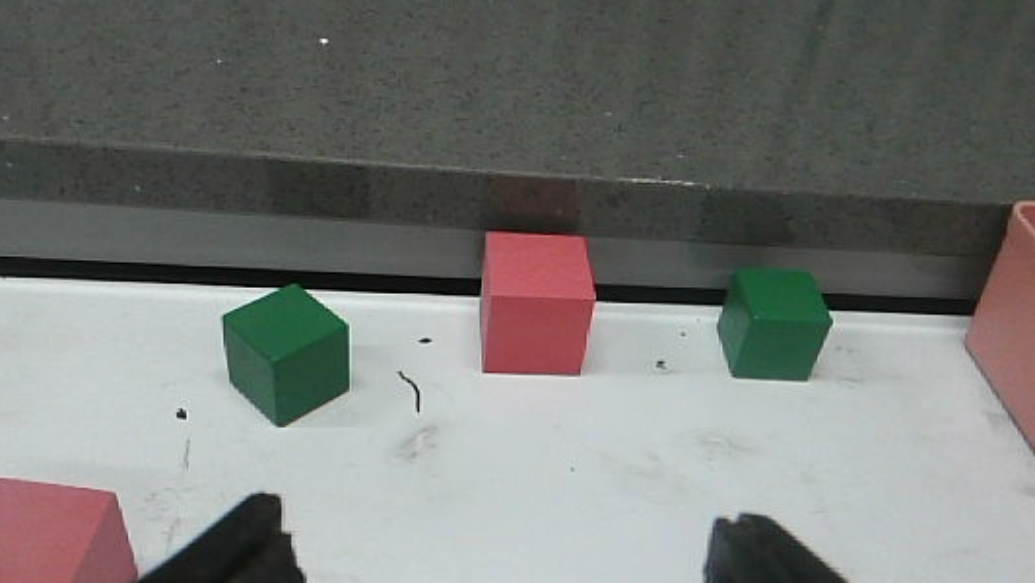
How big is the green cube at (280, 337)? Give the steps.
True span ≈ 6.5 cm
Opposite edges: (259, 299), (317, 405)
Span in the image = sqrt((317 - 259)^2 + (405 - 299)^2) = 121 px
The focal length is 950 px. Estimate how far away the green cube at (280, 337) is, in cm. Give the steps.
Distance from the camera = focal length * true span / span in the image = 950 * 6.5 / 121 = 51.0 cm
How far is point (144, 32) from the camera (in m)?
0.631
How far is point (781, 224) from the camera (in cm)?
59.1
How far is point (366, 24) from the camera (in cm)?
67.6
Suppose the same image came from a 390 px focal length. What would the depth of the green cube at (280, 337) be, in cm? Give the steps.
Distance from the camera = focal length * true span / span in the image = 390 * 6.5 / 121 = 21.0 cm
